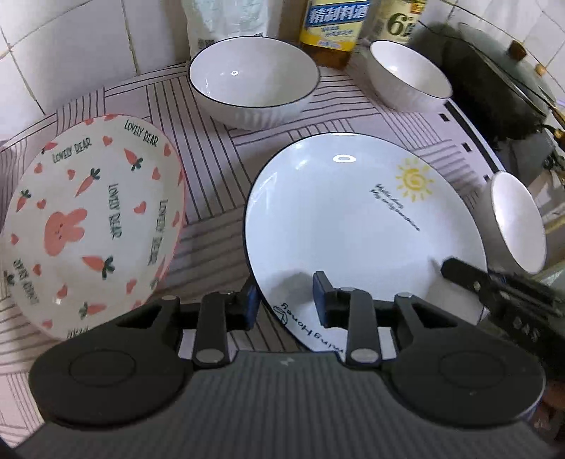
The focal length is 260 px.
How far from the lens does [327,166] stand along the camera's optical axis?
8.03 inches

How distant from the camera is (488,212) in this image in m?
0.20

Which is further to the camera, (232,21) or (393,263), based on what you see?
(232,21)

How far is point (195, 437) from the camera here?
0.04 metres

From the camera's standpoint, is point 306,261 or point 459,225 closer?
point 306,261

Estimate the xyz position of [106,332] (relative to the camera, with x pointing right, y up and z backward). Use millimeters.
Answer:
(-55, -34, -62)

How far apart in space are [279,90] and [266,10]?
0.11 m

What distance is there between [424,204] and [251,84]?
211 millimetres

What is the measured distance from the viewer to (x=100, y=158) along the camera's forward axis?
8.06 inches

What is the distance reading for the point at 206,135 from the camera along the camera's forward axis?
0.808 feet

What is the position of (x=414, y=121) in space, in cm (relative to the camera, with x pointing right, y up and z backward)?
(16.8, 13.0, -30.7)

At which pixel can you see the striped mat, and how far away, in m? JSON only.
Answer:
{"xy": [211, 159], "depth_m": 0.236}

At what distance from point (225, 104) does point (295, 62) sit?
0.11 meters

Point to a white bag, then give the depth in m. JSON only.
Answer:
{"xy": [226, 25], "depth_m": 0.225}

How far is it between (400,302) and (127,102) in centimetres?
32.9

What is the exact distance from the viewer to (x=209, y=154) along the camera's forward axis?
0.24 metres

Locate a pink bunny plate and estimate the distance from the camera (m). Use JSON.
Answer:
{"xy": [92, 219], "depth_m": 0.185}

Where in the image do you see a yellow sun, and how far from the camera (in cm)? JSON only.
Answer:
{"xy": [415, 179], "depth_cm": 21.7}

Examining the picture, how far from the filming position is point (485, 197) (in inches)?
8.36

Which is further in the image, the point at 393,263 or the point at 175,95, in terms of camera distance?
the point at 175,95

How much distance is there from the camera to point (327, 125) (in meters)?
0.27
